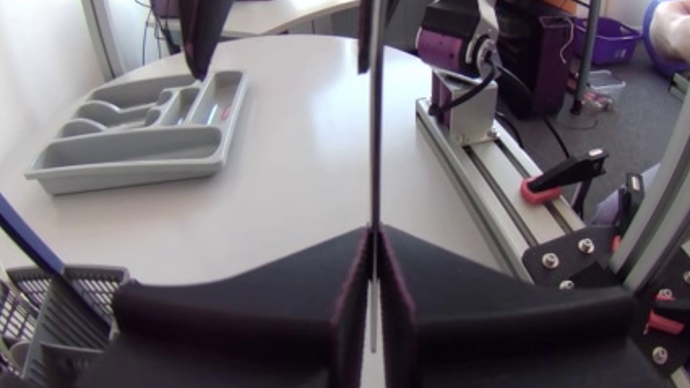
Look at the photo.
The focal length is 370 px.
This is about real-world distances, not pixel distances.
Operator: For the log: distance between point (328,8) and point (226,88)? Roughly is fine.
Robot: 58 centimeters
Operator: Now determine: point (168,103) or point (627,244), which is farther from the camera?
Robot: Point (168,103)
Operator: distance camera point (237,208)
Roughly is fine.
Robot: 42 centimeters
